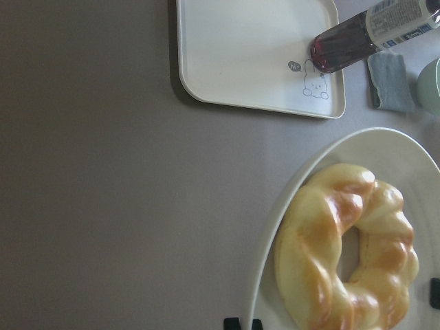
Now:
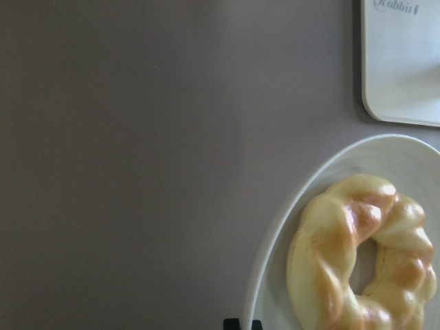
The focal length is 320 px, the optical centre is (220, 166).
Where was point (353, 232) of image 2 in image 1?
moved
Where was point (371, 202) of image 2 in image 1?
moved
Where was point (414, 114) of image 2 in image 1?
[252, 96]
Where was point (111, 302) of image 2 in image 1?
out of view
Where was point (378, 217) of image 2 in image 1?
moved
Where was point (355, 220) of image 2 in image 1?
moved
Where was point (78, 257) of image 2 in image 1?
out of view
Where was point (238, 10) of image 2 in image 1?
out of view
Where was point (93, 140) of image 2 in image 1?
out of view
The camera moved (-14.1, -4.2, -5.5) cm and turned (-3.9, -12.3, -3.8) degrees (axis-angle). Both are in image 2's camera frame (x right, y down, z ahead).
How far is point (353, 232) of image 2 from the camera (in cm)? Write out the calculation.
Match in image 1: it moved, so can't triangulate
Depth ≈ 16.8 cm
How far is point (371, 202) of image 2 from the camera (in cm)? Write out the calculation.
Match in image 1: it moved, so can't triangulate
Depth ≈ 17.8 cm
